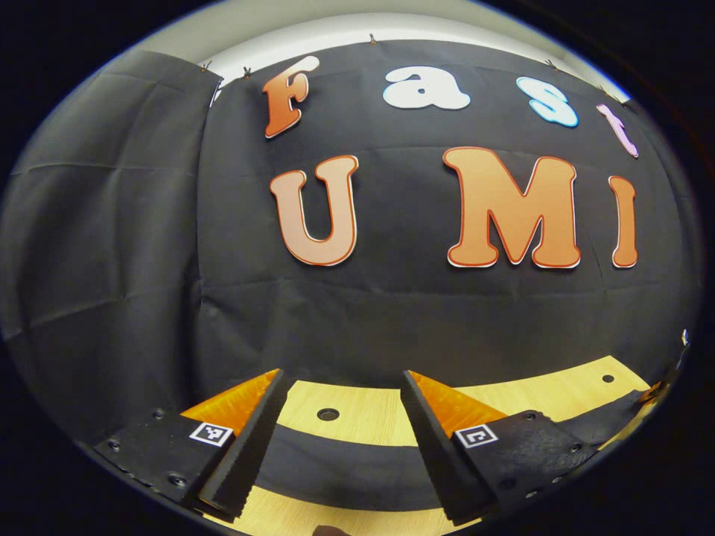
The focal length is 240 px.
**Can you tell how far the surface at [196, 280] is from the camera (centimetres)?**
49.3

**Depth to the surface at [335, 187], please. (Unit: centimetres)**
44.7

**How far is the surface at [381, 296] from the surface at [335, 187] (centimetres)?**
26.2

